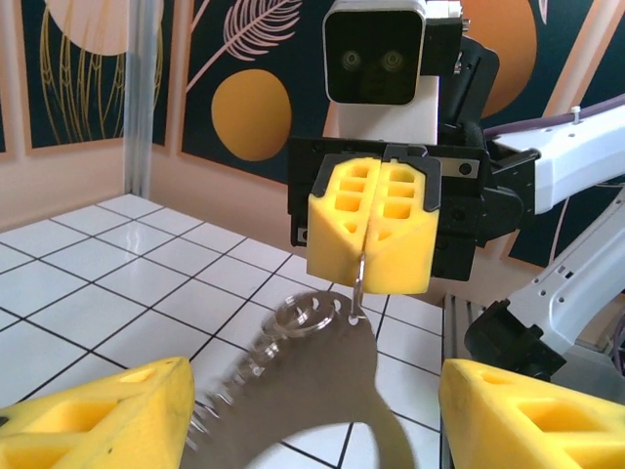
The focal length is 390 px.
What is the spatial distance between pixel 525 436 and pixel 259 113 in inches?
30.37

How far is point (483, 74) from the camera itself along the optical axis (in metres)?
0.251

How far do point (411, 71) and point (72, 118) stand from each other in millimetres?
736

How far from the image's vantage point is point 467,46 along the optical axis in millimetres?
231

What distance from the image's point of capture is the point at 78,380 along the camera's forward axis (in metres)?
0.397

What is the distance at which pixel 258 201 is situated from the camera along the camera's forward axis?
2.712ft

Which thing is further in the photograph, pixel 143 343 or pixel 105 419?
pixel 143 343

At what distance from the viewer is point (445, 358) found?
566 mm

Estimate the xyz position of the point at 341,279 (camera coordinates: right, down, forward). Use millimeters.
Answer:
(11, 16, 140)

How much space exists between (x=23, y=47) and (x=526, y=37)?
772 mm

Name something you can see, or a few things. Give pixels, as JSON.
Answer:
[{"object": "smaller ring", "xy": [305, 315]}, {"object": "thin wire keyring", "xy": [359, 283]}]

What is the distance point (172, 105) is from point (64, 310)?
50.3 cm

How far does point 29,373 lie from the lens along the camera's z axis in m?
0.391

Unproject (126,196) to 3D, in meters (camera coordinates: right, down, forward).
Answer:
(-0.398, -0.086, 0.831)

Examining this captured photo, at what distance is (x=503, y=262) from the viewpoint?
70.6 centimetres

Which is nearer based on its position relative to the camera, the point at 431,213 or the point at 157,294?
the point at 431,213

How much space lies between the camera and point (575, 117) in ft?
1.038

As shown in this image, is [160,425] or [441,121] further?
[441,121]
